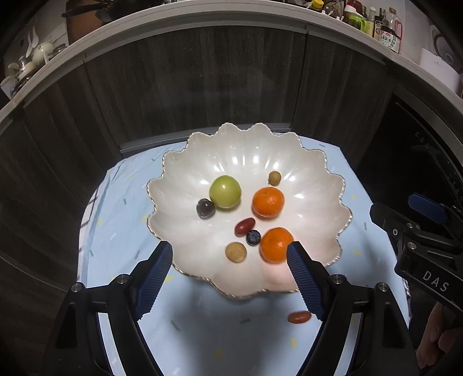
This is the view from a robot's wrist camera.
one word, left or right: which side of the green fruit at [225, 189] is the scalloped white bowl at [314, 214] on in the picture?

right

Is the green fruit at [225, 189] too wide for a 0.08m grip? Answer yes or no.

no

